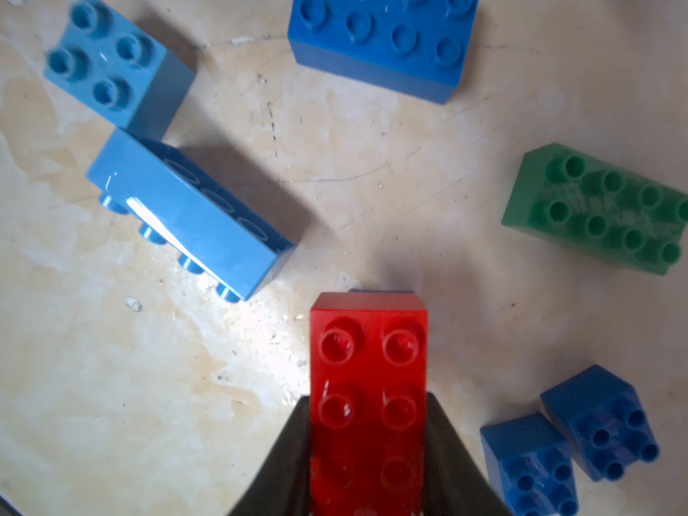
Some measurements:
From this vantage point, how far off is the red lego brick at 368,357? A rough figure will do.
8cm
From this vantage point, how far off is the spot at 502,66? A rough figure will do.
12cm
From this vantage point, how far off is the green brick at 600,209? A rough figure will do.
11cm
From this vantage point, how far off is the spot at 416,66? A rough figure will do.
10cm
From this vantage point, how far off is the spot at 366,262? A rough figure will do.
13cm
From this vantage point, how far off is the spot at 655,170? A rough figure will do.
12cm
